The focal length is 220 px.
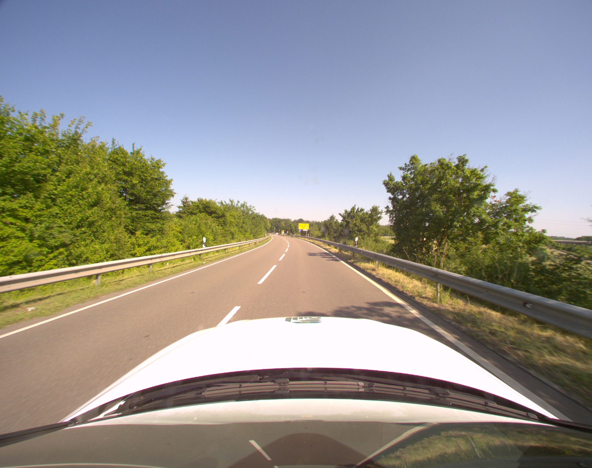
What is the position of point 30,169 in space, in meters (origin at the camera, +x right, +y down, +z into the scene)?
(-8.35, -1.93, 6.86)

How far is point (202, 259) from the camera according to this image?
40.1ft

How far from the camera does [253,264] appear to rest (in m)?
11.0

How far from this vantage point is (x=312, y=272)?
8573 mm

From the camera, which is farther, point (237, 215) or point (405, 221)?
point (237, 215)

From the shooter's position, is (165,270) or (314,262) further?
(314,262)

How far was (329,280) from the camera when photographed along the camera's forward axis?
7.00 m

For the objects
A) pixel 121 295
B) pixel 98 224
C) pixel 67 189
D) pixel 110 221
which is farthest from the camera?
pixel 110 221

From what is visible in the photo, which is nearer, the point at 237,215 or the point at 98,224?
the point at 98,224

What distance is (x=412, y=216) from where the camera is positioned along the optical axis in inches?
407

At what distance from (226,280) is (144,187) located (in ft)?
25.9

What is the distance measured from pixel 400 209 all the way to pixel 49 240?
14.9 meters

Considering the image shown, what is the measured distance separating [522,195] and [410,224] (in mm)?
4287

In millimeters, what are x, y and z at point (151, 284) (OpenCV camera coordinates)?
(-4585, 1583, 6837)

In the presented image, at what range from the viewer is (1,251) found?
20.2 ft

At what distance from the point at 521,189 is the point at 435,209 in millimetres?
2969

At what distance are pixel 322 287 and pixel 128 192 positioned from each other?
1341 centimetres

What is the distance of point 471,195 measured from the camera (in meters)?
8.63

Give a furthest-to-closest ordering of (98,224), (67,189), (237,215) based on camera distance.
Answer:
(237,215) → (98,224) → (67,189)

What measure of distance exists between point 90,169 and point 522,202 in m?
16.2

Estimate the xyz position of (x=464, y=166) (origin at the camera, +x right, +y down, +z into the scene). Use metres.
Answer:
(5.98, -2.36, 8.05)

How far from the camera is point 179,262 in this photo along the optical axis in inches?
497

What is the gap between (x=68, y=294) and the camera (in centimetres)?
551
